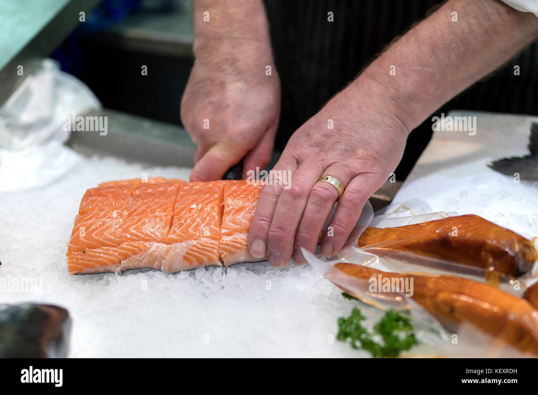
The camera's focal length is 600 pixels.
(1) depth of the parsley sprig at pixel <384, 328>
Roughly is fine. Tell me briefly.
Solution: Measured from the camera, the parsley sprig at pixel <384, 328> is 21 in away.
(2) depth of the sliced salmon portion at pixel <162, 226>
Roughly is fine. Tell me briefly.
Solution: Measured from the camera, the sliced salmon portion at pixel <162, 226> is 25 in away.
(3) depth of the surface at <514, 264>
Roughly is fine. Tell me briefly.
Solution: Measured from the camera, the surface at <514, 264> is 22 in away.
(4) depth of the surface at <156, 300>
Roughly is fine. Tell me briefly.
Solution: Measured from the camera, the surface at <156, 300> is 23 in away.
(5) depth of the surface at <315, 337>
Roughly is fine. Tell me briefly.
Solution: Measured from the camera, the surface at <315, 337> is 22 in away.
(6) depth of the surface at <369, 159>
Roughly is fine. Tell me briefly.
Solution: Measured from the camera, the surface at <369, 159> is 24 in away.
